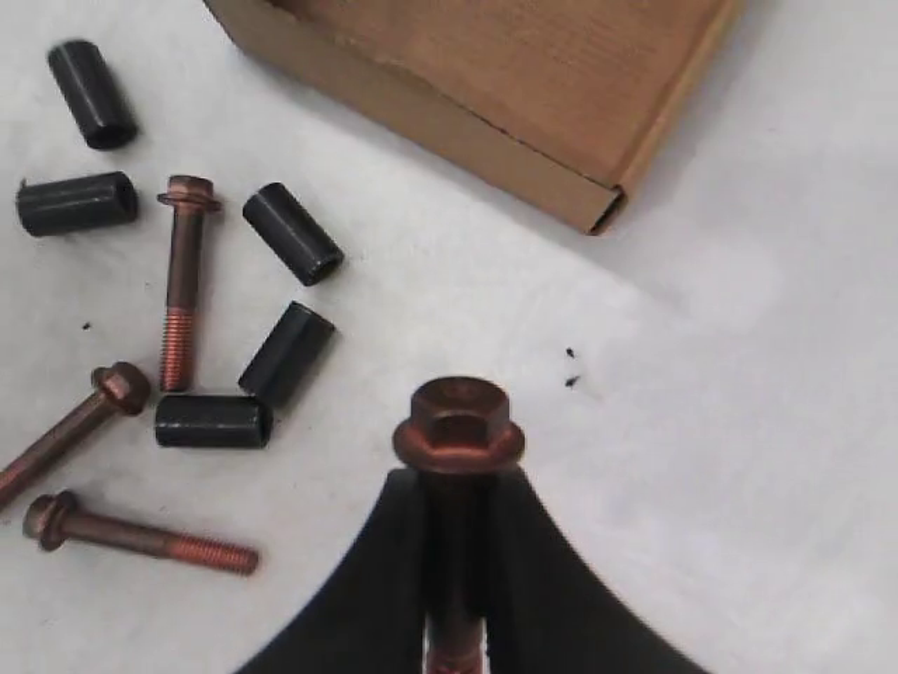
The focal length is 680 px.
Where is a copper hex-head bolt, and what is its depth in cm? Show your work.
Location: (188, 195)
Edge pixels: (188, 175), (191, 382)
Span in the image = sqrt((191 - 188)**2 + (382 - 175)**2) = 207 px
True span ~ 6.6 cm
Depth = focal length * true span / span in the image = 680 * 6.6 / 207 = 21.7 cm
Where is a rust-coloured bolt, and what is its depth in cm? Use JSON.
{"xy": [122, 386], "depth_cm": 21.6}
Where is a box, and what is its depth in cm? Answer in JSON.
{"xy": [550, 97], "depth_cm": 22.2}
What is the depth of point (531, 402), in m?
0.228
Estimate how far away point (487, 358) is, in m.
0.227
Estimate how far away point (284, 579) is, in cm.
22.3
